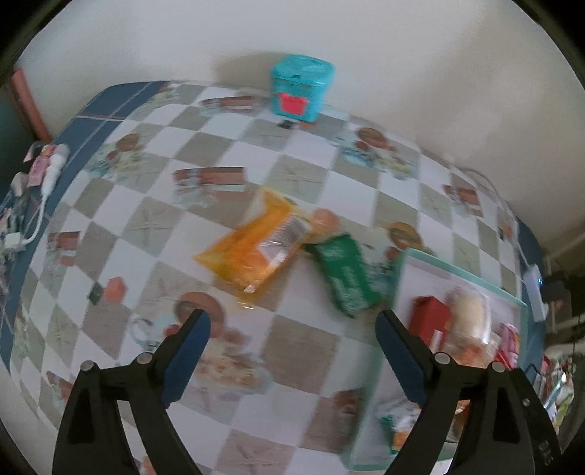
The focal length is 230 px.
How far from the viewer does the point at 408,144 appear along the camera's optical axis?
311 mm

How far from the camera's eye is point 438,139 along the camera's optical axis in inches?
11.65

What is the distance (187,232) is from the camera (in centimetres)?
21.7

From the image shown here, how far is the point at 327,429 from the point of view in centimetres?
16.3

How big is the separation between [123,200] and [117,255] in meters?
0.075

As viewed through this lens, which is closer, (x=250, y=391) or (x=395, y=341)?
(x=395, y=341)

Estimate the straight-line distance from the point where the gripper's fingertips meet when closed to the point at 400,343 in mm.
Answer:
67

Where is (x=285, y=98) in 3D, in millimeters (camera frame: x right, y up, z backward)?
(-10, 217, -266)

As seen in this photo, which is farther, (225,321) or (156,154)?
(156,154)

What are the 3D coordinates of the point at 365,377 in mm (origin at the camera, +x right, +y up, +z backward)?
(71, -123, -185)

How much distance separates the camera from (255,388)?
0.173m

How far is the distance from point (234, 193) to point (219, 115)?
0.539 ft

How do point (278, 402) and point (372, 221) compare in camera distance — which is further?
point (372, 221)

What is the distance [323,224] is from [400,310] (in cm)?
12.6

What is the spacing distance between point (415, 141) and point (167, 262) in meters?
0.422

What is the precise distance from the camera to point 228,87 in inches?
12.68

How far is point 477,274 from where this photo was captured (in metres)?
0.244

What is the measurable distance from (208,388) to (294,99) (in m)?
0.361

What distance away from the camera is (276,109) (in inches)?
11.54

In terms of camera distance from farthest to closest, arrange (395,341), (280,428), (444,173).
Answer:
(444,173), (280,428), (395,341)

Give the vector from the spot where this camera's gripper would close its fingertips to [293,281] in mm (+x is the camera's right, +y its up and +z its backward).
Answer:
(1, 6, -82)

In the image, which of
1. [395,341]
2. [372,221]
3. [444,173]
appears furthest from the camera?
[444,173]

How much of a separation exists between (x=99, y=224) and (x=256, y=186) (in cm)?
21.0

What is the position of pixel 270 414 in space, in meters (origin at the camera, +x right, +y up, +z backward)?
(-0.019, -0.148, -0.164)

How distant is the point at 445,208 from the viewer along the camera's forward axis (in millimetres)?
278

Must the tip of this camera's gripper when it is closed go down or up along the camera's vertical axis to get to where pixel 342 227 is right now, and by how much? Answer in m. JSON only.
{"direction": "up", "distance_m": 0.061}

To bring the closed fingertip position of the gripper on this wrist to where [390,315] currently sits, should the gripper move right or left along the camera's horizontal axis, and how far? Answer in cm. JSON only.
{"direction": "right", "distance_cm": 4.9}
